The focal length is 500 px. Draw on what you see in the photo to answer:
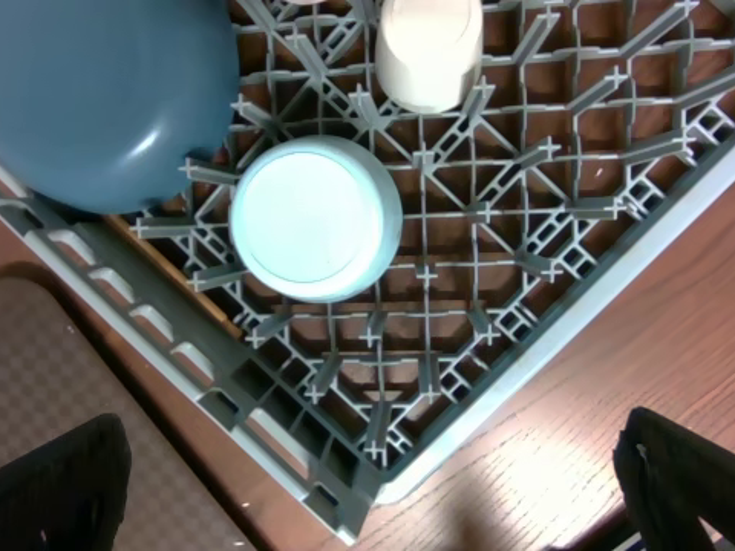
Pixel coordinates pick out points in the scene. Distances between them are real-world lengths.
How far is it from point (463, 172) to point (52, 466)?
13.55 inches

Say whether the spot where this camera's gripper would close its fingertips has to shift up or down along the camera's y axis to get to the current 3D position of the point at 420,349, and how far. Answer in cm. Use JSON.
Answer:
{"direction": "down", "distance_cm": 2.5}

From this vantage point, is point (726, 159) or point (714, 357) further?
point (714, 357)

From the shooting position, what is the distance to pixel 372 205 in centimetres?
30.6

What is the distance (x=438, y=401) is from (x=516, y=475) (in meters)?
0.094

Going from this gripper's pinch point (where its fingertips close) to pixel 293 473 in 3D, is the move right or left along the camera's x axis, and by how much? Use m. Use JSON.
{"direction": "left", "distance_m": 0.048}

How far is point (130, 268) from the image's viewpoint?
377mm

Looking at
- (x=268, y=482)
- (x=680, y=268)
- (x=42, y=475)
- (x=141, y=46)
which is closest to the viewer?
(x=42, y=475)

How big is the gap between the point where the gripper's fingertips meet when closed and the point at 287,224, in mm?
232

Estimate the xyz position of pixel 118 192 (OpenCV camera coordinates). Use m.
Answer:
(-0.169, -0.057, 0.334)

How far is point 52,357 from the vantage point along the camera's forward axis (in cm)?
44.1

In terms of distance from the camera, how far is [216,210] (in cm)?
40.2

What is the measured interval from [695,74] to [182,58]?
35.8 centimetres

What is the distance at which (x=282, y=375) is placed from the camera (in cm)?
41.1

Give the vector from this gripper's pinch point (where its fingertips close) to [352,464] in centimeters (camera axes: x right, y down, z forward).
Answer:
(-1.1, 11.8, 30.7)

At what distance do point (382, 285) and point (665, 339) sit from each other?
8.93 inches

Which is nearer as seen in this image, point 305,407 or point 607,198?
point 607,198

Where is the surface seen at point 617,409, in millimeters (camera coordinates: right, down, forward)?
(202, 108, 400)

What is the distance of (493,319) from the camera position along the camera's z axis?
1.270 feet

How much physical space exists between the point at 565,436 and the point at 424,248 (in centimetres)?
19.4

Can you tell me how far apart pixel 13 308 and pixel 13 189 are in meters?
0.143

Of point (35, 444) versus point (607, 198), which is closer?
point (607, 198)

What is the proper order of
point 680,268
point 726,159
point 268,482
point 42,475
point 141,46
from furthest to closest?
point 268,482
point 680,268
point 726,159
point 141,46
point 42,475

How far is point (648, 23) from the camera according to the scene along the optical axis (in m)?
0.359

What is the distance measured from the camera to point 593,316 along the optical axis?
0.365 meters

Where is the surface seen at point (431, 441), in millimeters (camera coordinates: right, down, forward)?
(50, 130, 390)

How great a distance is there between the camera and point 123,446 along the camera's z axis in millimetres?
96
